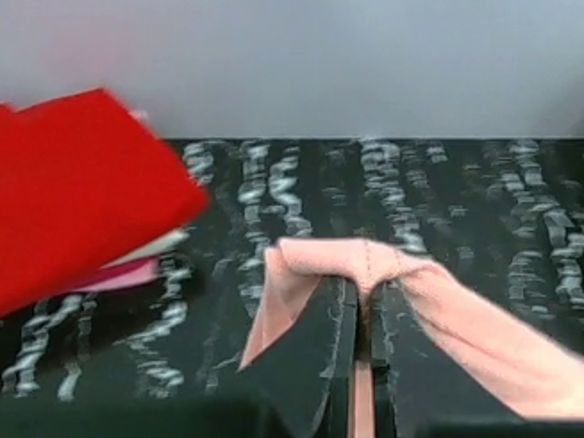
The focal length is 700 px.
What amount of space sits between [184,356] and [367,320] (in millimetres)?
634

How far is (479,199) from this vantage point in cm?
88.6

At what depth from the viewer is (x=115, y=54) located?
802mm

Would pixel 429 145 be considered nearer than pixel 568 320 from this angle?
No

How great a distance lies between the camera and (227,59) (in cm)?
82.1

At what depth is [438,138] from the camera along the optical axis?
3.120 feet

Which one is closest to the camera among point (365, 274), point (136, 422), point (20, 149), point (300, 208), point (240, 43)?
point (136, 422)

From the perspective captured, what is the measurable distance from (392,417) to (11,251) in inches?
25.90

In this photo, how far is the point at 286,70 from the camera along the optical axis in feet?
2.757

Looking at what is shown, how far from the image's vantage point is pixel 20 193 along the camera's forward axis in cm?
70.5

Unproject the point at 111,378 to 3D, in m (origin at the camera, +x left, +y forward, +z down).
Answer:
(0.173, 0.706, 0.154)

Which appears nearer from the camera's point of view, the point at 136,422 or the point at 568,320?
the point at 136,422

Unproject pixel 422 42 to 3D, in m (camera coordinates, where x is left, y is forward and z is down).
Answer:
(-0.157, 0.819, -0.213)

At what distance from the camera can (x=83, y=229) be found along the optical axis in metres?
0.696

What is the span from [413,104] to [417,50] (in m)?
0.092

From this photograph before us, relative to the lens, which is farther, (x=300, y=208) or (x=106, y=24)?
(x=300, y=208)

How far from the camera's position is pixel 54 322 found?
74.0 cm

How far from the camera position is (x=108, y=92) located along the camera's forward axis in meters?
0.842

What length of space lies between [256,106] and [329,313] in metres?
0.788

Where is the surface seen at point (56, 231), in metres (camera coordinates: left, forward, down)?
(0.221, 0.690, 0.011)

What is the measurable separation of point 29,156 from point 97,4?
0.172 metres

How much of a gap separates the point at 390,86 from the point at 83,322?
0.453 metres

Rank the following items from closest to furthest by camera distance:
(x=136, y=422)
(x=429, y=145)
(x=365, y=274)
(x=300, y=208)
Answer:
1. (x=136, y=422)
2. (x=365, y=274)
3. (x=300, y=208)
4. (x=429, y=145)
